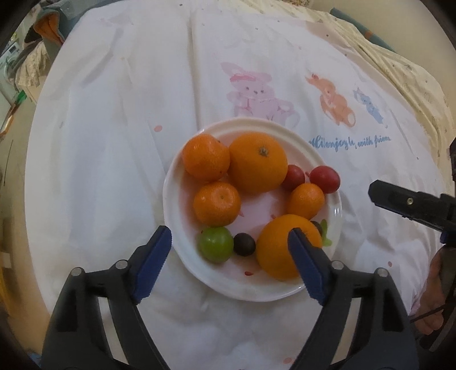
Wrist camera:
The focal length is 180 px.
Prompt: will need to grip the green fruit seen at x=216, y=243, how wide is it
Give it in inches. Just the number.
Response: 1.2

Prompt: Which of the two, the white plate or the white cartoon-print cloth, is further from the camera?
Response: white cartoon-print cloth

